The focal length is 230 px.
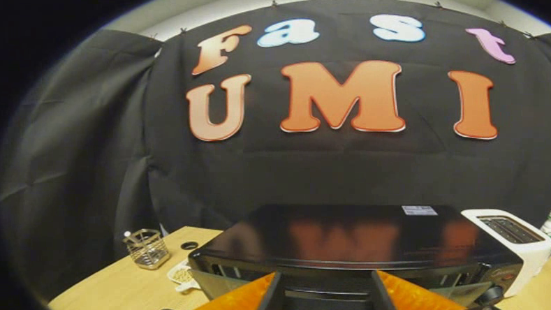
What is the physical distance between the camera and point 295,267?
20.6cm

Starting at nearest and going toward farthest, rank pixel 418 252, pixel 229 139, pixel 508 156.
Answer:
pixel 418 252 < pixel 508 156 < pixel 229 139

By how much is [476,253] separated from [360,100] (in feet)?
2.07

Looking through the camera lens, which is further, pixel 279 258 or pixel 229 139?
pixel 229 139

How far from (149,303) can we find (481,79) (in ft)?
4.09

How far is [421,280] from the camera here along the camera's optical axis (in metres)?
0.16

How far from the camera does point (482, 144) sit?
53.2cm

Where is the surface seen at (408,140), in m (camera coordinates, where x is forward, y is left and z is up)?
(0.638, -0.413, 0.069)

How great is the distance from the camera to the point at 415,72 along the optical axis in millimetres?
625

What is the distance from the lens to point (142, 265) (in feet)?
1.69

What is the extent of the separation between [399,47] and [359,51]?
0.15m

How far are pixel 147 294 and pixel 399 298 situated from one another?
1.850ft

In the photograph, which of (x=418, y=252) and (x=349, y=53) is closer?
(x=418, y=252)

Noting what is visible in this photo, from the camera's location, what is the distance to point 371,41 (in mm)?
683

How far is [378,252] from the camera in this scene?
0.693 ft

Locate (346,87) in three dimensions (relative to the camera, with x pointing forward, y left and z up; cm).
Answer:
(71.4, -22.2, 26.7)

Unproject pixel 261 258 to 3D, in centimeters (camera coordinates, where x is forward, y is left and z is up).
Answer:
(23.0, 2.0, -12.9)

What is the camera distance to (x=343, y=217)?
338mm

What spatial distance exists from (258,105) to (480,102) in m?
0.81

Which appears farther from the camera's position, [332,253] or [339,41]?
[339,41]

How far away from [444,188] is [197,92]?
1077 millimetres

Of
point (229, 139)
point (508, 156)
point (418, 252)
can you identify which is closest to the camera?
point (418, 252)

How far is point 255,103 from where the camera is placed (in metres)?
0.86
